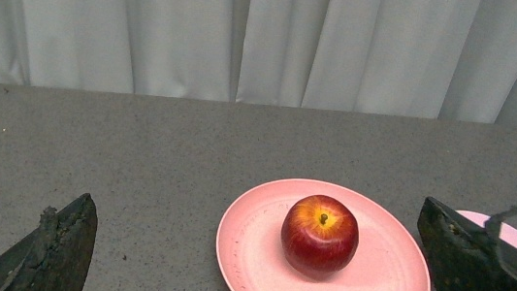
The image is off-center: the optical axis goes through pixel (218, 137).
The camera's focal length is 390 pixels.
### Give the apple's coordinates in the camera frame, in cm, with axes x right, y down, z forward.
[10.1, 9.0, 38.7]

